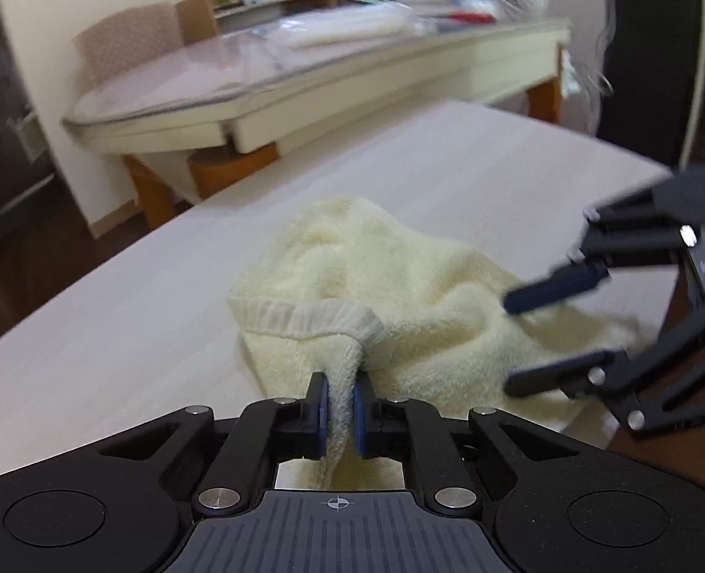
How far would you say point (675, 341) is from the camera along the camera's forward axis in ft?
0.376

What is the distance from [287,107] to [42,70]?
154.4 cm

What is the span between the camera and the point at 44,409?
212 millimetres

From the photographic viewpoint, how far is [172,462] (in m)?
0.069

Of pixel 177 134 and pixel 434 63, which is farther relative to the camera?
pixel 434 63

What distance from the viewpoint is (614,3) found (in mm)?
689

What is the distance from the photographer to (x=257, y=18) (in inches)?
60.38

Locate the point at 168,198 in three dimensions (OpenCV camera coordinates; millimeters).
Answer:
(-493, -239, 988)

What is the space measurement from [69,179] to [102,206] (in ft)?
0.729

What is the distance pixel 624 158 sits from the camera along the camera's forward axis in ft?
1.131

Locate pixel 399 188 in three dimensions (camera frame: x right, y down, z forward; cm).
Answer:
(4.1, -8.6, 34.4)

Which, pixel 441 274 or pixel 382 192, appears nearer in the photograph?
pixel 441 274

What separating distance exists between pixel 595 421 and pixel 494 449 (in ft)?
0.443

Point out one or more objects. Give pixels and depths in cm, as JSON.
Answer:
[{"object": "light wood-grain table", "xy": [84, 360], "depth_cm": 24.3}, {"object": "crumpled pale yellow towel", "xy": [390, 295], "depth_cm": 22.7}]

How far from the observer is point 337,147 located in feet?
1.400

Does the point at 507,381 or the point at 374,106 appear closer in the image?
the point at 507,381

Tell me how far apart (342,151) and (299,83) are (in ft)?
0.287

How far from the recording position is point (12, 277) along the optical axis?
5.059 feet
